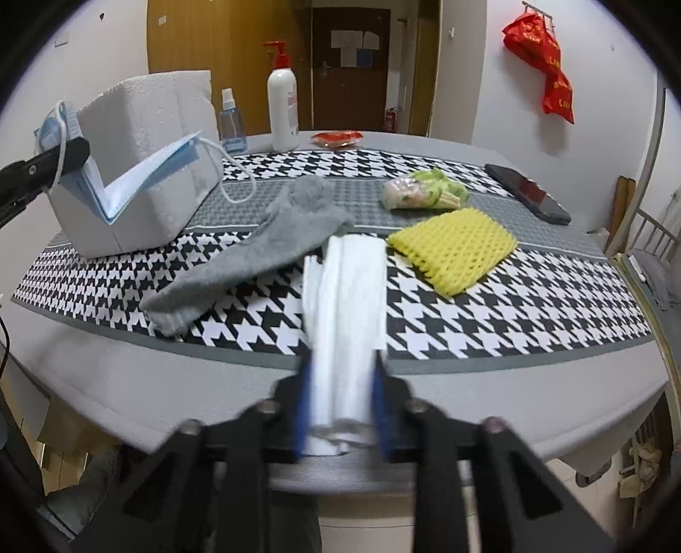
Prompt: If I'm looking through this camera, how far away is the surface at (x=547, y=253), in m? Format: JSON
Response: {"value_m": 0.209}

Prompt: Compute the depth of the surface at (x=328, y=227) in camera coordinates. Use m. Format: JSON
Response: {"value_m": 0.179}

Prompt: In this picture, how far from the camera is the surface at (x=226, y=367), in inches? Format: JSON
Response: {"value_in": 5.1}

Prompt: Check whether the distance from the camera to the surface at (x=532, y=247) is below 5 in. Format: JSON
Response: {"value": false}

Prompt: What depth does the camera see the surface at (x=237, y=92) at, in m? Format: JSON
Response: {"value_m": 1.064}

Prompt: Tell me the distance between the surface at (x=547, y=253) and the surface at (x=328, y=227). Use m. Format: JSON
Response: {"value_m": 0.228}

